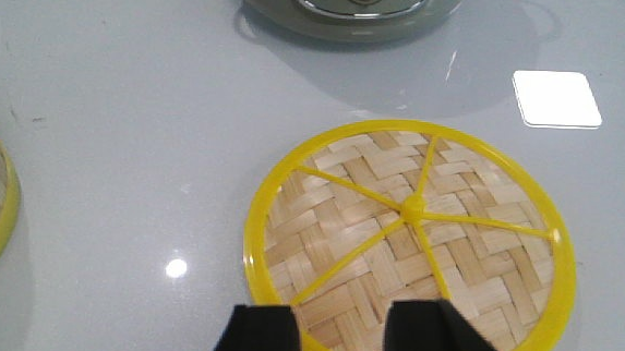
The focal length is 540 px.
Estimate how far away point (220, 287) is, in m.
0.353
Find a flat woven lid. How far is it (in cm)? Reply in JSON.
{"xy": [409, 254], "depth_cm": 33.1}
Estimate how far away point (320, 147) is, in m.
0.404
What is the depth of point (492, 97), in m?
0.479
